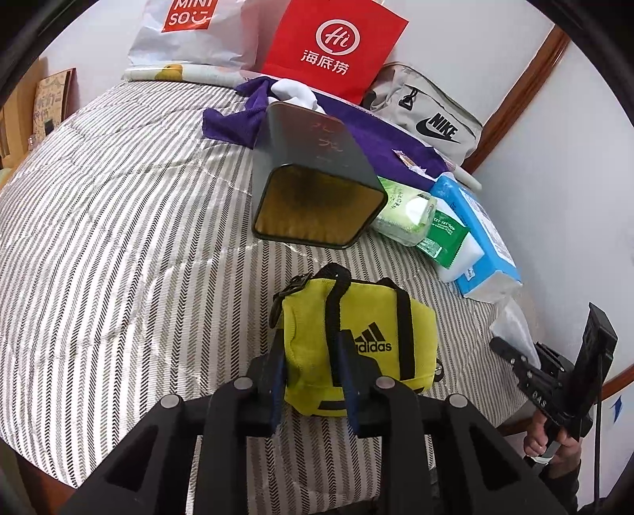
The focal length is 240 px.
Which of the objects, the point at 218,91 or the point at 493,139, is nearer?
the point at 218,91

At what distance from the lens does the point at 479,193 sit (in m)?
0.660

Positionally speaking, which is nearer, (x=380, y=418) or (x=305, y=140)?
(x=380, y=418)

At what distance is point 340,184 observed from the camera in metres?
0.135

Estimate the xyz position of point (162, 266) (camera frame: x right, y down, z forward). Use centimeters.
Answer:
(-9.0, -0.5, 12.5)

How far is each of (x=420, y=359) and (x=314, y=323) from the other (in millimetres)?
65

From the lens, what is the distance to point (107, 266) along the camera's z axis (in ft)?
0.352

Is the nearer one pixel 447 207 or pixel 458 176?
pixel 447 207

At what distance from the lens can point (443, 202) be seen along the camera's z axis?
225 mm

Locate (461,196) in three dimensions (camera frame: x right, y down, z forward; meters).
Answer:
(0.184, -0.097, 0.250)

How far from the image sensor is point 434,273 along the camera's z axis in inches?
9.13

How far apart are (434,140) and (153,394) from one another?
2.117 feet

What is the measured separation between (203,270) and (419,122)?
21.71 inches

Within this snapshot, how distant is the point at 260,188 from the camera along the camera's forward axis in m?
0.144

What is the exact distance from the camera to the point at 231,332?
0.406 feet

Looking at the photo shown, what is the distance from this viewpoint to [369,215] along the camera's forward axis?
0.534 feet

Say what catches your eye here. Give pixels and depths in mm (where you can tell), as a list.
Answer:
- grey Nike bag (431,115): 422 mm
- striped bed (118,221): 124 mm
- Miniso bag (190,31)
- red paper bag (328,47)

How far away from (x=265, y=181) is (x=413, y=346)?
4.93 inches
